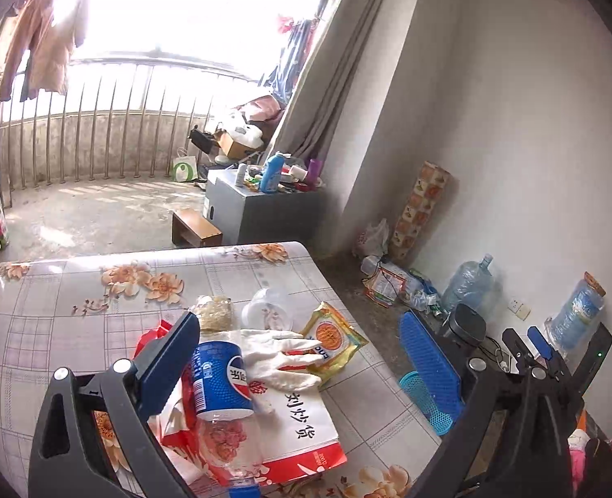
Along the camera's viewing axis, the spot at pixel <441, 237> is 1.61 metres out.
The picture puts the spot at pixel <315, 317> at a depth of 0.36 metres.
The spot at pixel <476, 160> sits 1.32 metres from the camera.
The spot at pixel <326, 130> is at a depth of 1.46 metres.
Checking the spot at pixel <294, 54> against the spot at pixel <319, 453>, the one with less depth is the spot at pixel <319, 453>.
In this image, the depth of the spot at pixel <222, 401> is roughly 0.20 metres.
